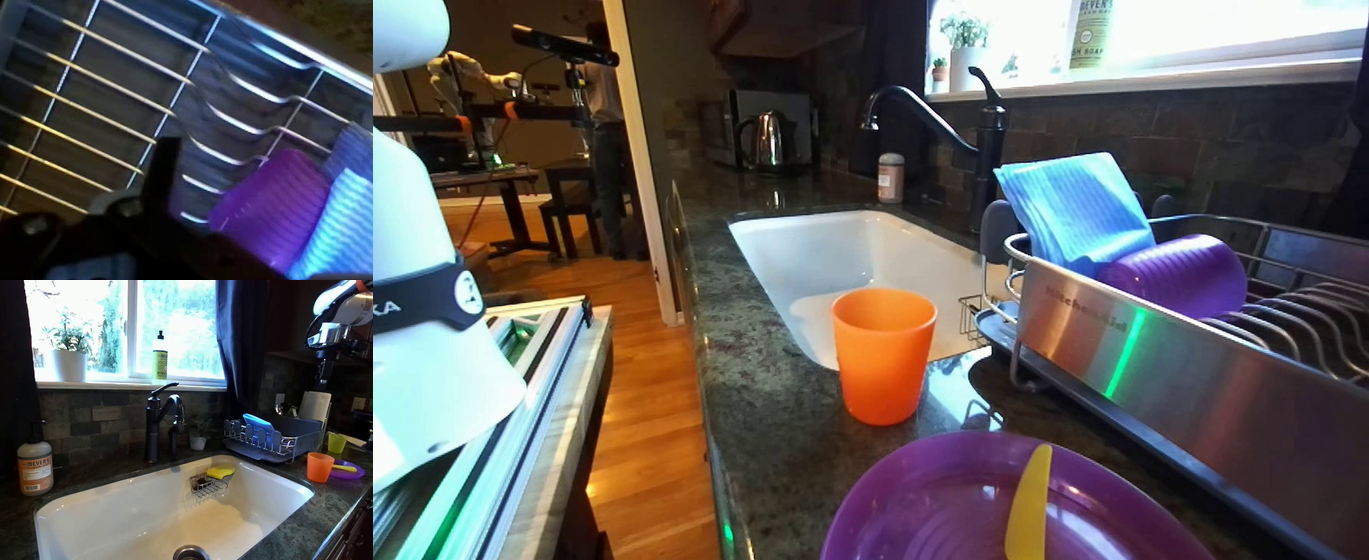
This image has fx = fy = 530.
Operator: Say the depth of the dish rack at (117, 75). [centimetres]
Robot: 42.5
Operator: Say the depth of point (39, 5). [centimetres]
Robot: 40.1
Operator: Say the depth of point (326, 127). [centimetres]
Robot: 42.6
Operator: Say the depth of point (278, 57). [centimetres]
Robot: 38.8
